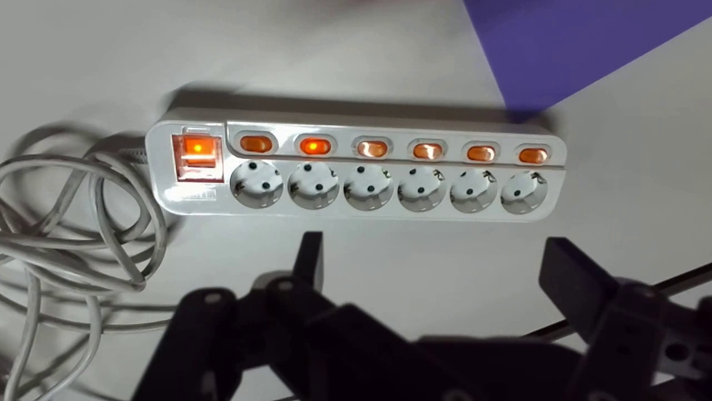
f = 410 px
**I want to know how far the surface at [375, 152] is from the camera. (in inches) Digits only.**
12.0

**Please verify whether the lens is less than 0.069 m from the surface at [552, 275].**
No

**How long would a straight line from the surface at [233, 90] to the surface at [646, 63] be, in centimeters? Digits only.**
32.9

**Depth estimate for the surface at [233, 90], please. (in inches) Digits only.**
12.2

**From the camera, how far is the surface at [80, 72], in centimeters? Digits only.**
29.3

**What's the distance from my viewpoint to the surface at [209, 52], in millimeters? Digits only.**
296

